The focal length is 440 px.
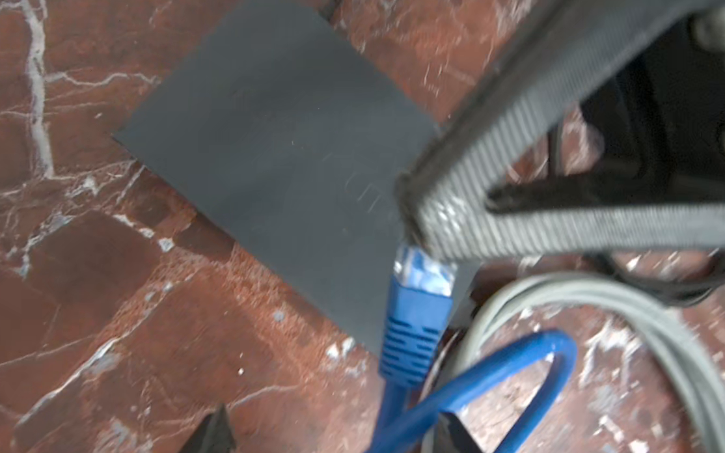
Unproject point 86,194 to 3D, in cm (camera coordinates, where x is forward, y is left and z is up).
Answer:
(18.2, 12.1, 1.3)

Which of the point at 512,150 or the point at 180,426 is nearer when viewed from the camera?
the point at 512,150

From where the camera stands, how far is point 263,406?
19.7 cm

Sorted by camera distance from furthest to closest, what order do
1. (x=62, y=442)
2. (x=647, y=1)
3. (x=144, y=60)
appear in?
(x=144, y=60)
(x=62, y=442)
(x=647, y=1)

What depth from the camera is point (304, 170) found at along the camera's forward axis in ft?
0.62

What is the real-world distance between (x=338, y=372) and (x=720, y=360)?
241mm

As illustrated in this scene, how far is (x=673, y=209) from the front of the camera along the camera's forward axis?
0.09m

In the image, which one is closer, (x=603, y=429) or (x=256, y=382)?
(x=256, y=382)

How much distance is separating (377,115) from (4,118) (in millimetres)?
163

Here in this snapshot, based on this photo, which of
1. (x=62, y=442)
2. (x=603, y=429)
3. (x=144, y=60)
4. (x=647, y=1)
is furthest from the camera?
(x=603, y=429)

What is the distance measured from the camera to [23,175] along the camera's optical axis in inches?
6.86

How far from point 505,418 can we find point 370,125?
153 mm

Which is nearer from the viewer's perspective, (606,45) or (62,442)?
(606,45)

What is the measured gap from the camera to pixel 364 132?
0.662 ft

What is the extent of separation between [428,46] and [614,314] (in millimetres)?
179

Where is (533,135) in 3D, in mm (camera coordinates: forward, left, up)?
(89, -34, 17)

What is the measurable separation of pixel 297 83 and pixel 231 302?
0.10 m

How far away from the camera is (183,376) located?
0.19 meters

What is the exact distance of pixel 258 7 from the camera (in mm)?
191

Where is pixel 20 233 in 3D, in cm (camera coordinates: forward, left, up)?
(17.2, 14.2, -0.3)

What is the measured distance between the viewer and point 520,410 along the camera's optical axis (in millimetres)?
239

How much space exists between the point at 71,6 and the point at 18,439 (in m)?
0.17

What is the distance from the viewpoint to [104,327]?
0.18 metres
